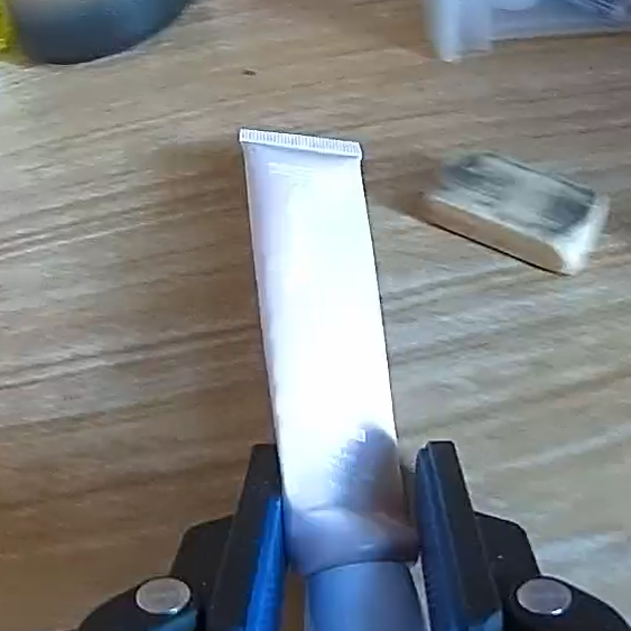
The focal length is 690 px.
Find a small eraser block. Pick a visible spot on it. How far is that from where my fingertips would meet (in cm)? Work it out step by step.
Where the fingertips would meet: pixel (353, 476), depth ≈ 13.1 cm
Small eraser block: pixel (514, 209), depth ≈ 16.4 cm
Forward = object depth - fingertip depth = 16.4 - 13.1 = 3.3 cm
Right of the fingertips ≈ 3.9 cm
Down from the fingertips ≈ -5.6 cm
Distance = √(forward² + right² + down²) = √(3.3² + 3.9² + (-5.6)²) = 7.6 cm
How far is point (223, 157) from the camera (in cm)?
20.5
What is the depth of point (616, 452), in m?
0.131
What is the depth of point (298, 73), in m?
0.232
